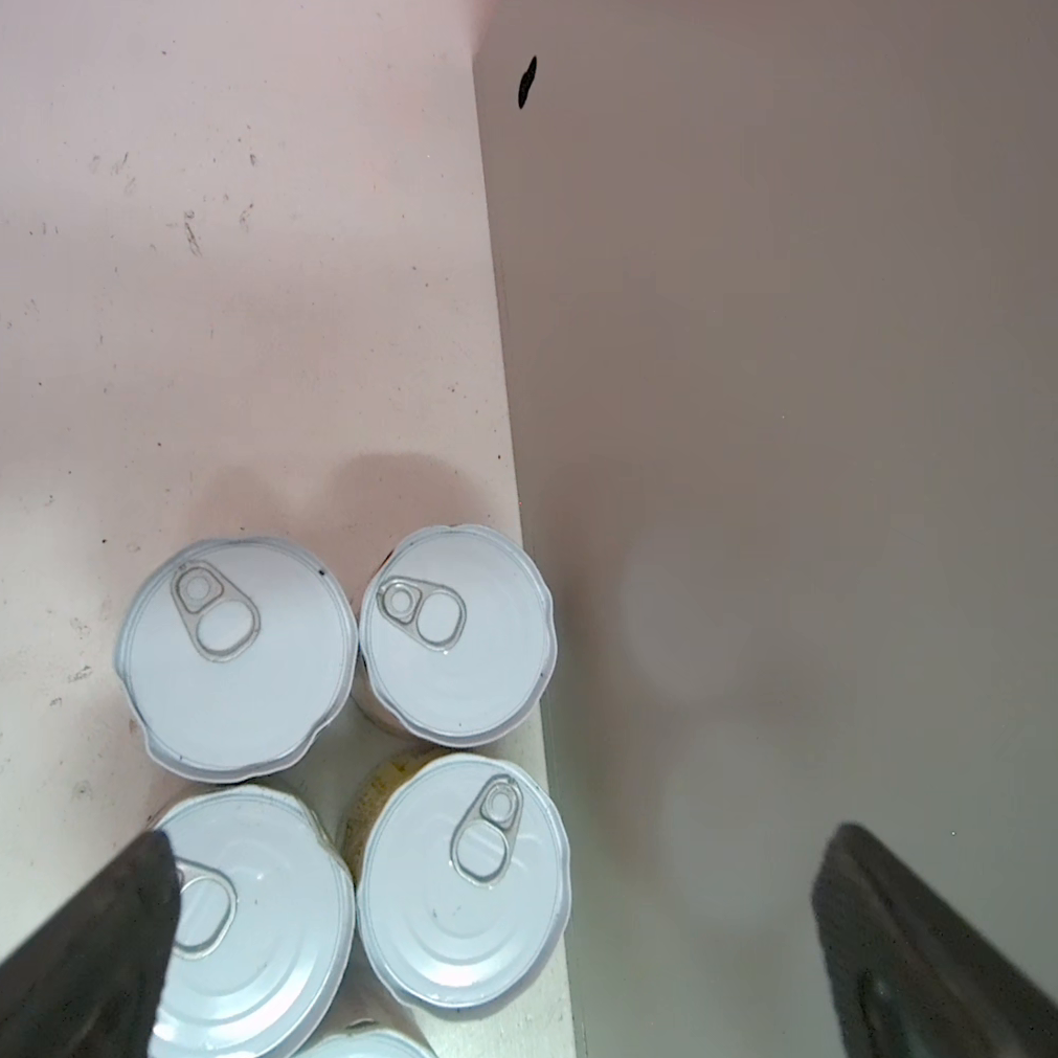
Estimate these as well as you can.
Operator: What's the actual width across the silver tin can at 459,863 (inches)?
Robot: 2.9 inches
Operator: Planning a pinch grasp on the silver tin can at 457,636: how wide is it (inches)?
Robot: 2.9 inches
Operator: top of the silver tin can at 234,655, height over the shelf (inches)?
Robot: 2.4 inches
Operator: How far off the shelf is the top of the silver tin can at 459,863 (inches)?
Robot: 2.4 inches
